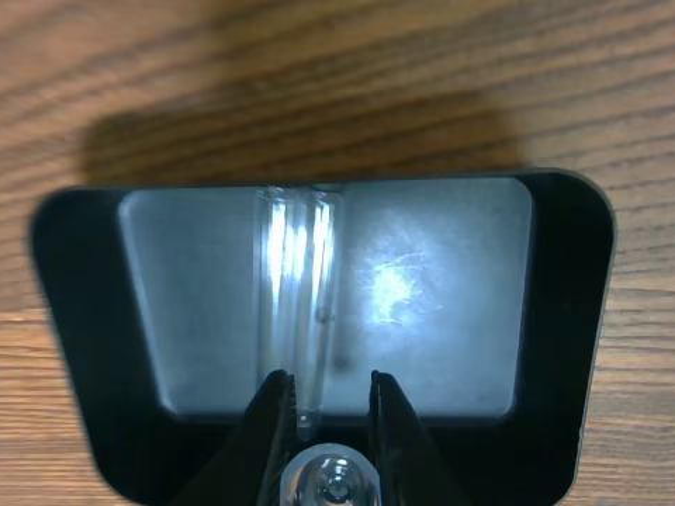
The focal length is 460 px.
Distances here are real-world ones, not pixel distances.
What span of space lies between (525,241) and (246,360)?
0.125m

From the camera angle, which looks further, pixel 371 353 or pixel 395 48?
pixel 371 353

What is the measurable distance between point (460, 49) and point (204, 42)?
0.294ft

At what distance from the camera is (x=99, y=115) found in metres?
0.175

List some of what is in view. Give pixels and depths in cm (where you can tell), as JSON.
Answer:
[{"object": "held tube", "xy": [328, 482]}, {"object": "laid tubes", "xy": [300, 281], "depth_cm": 18.5}]

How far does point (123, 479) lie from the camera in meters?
0.178

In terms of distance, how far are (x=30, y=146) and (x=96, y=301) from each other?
0.069 meters

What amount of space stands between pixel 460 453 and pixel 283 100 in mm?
161

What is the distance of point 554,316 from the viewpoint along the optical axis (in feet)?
0.559

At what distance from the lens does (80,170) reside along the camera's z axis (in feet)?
0.595

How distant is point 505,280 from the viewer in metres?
0.182

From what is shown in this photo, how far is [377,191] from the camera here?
0.173 m

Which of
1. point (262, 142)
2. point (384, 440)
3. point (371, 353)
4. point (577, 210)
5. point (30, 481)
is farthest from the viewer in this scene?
point (30, 481)

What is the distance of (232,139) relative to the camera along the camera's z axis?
0.569ft

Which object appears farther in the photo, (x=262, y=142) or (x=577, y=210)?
(x=262, y=142)

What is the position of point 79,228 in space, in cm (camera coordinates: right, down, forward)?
(-9.2, -0.9, 16.3)

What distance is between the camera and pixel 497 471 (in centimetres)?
18.6

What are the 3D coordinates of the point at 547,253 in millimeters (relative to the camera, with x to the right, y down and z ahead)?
(78, 0, 171)
